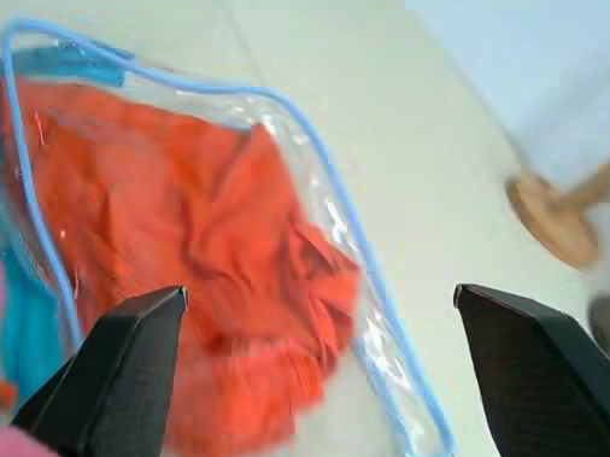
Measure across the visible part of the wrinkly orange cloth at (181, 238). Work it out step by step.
Actual size ~ 20.0 cm
Edges: (80, 85), (297, 412)
Size in pixels = sqrt((297 - 80)**2 + (412 - 85)**2) = 392 px
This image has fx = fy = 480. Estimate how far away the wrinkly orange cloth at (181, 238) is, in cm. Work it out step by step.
Distance from the camera = focal length * actual size / size in pixels = 480 * 20.0 / 392 = 24.5 cm
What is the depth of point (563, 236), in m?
0.539
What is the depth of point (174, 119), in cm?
27.7
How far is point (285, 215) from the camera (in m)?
0.283
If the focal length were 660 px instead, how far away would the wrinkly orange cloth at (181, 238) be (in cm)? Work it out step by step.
Distance from the camera = focal length * actual size / size in pixels = 660 * 20.0 / 392 = 33.7 cm
